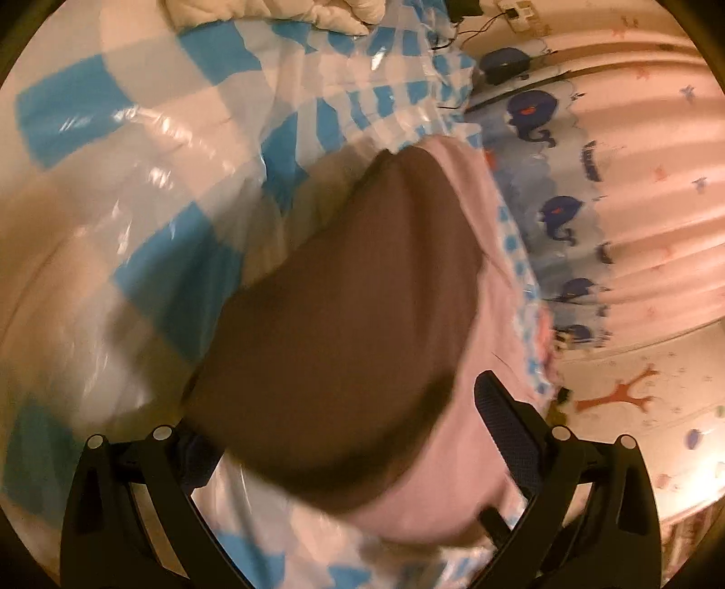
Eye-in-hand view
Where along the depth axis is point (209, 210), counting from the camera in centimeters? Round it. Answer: around 9 cm
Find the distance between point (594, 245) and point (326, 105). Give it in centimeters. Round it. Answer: around 132 cm
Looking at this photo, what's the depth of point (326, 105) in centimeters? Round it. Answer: around 17 cm
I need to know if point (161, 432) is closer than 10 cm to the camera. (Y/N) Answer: Y
